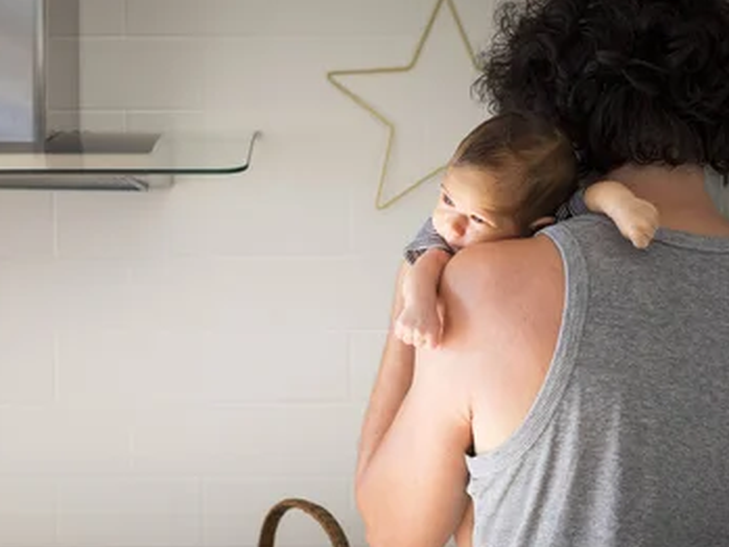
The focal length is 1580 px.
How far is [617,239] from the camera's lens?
1352 mm

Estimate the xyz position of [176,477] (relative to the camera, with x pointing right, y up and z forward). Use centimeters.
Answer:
(-31, -34, 261)

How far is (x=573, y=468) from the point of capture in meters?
1.30

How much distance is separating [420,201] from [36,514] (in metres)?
0.82

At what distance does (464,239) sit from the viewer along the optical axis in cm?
151

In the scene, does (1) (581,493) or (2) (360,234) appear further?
(2) (360,234)

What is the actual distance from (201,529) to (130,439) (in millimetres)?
191

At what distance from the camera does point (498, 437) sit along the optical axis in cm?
132

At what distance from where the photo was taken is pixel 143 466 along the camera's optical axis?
2.61m

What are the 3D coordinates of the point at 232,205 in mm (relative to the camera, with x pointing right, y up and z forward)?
(-218, 112, 2608)

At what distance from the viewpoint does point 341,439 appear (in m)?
2.62

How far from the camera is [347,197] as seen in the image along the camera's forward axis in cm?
261

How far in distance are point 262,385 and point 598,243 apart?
1340 millimetres

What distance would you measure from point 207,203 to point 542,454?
1389 millimetres

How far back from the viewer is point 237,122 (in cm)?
260

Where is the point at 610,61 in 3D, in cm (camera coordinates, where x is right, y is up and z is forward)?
(22, 19, 141)

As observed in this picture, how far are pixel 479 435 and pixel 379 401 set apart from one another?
243mm

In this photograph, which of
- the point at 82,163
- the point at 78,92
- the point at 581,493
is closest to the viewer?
the point at 581,493

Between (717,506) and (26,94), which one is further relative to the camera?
(26,94)

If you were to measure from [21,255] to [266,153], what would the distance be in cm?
44

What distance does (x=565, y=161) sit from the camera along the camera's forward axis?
1.46 m

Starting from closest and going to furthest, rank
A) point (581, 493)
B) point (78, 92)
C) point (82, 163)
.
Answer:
point (581, 493) < point (82, 163) < point (78, 92)

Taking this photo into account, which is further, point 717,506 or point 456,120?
point 456,120
